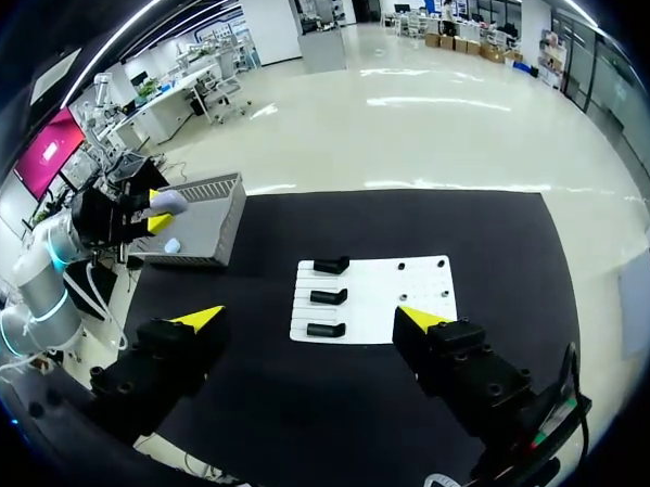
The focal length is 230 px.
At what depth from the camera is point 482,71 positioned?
2.43 metres

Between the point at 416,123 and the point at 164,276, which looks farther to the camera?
the point at 416,123

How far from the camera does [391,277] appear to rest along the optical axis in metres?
0.41

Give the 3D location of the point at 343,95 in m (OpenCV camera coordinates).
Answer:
(0.239, -1.806, 2.396)

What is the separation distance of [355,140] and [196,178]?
1626 millimetres

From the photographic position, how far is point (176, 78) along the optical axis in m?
3.02

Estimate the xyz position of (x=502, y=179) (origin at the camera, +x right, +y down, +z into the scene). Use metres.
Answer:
(1.389, -0.471, 1.337)

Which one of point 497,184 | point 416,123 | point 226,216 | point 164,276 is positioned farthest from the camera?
point 416,123

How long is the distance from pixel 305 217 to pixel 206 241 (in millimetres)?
269

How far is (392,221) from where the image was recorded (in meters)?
0.47

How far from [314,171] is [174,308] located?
150.8 centimetres

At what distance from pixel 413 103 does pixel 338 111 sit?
866 mm

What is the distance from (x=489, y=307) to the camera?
339 mm

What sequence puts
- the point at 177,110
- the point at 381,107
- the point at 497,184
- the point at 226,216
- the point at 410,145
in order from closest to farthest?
the point at 226,216 → the point at 497,184 → the point at 410,145 → the point at 381,107 → the point at 177,110

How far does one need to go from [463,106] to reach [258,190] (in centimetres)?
239.5

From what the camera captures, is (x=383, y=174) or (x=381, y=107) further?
(x=381, y=107)

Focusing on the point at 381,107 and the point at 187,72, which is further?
the point at 187,72

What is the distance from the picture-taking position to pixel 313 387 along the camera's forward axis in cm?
33.2

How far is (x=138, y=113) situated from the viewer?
7.641 feet

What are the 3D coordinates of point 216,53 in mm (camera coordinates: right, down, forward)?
(-2118, -3698, 2951)

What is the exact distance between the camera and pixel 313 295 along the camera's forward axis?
38.9 cm

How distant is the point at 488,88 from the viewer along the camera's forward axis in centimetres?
208.4

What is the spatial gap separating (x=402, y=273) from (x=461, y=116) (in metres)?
2.35
